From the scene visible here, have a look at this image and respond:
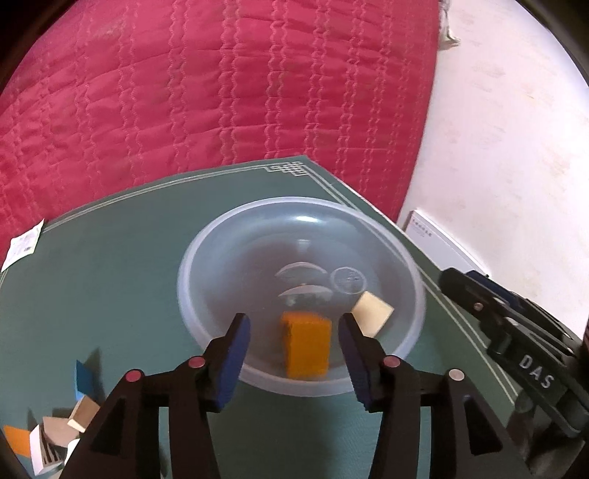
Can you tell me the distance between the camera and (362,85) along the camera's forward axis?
43.1cm

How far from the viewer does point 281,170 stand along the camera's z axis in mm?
423

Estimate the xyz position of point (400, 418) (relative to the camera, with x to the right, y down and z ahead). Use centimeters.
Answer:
(2.9, 4.5, 4.7)

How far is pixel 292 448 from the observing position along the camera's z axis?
11.5cm

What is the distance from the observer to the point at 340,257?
0.254 metres

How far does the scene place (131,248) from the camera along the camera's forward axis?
236 millimetres

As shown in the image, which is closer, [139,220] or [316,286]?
[316,286]

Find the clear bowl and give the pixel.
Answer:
[412, 273]

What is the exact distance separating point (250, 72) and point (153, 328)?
456 millimetres

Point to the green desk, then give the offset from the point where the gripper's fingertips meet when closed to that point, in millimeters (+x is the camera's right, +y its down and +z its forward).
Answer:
(110,280), offset (-214, -8, 66)

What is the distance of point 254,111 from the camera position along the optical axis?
39.1 centimetres

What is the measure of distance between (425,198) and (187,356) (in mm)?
887

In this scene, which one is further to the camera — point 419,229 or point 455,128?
point 419,229

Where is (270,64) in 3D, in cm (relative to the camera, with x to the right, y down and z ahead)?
(-5.2, -38.4, 32.8)

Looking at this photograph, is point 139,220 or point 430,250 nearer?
point 139,220

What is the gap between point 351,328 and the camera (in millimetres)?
98

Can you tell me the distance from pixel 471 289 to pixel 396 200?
781 mm

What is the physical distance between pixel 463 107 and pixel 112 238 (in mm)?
944

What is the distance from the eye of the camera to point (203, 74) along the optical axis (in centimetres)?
29.1
